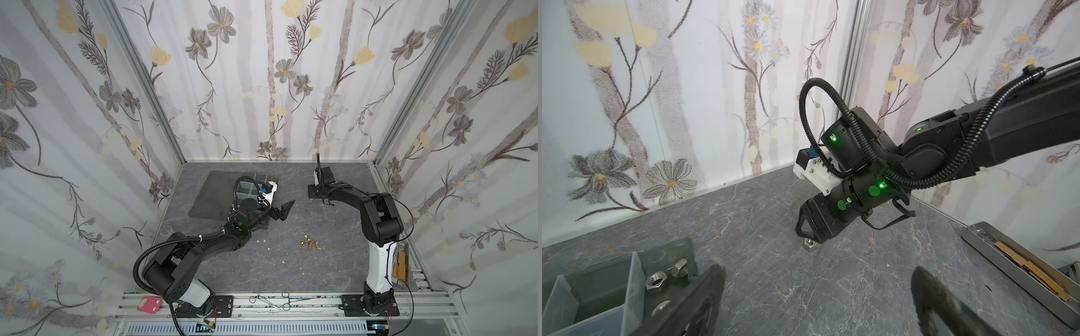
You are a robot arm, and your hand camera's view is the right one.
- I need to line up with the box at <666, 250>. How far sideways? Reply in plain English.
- 218 mm to the left or so.
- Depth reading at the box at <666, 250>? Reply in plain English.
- Somewhere near 275 mm.
